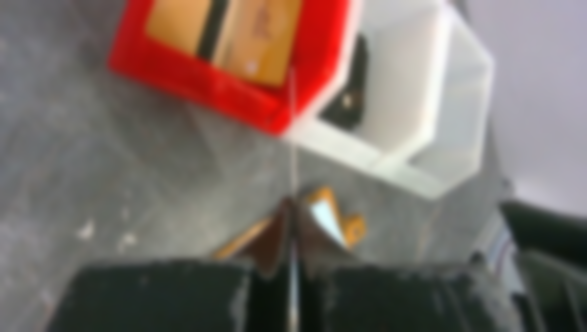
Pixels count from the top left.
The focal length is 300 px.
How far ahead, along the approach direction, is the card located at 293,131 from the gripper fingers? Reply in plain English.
About 8.2cm, forward only.
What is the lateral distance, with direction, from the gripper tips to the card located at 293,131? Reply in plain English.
Close to 0.1cm left.
